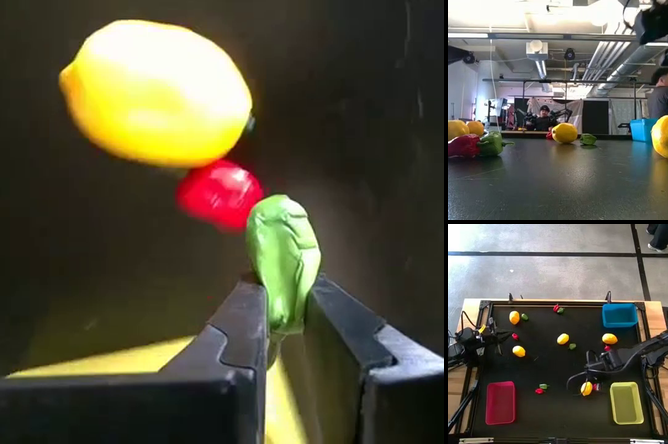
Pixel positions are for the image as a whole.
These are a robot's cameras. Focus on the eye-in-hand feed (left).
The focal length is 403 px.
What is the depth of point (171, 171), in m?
0.187
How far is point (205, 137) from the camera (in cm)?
14.9
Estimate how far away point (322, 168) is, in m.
0.181
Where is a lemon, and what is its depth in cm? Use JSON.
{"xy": [155, 91], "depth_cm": 13.6}
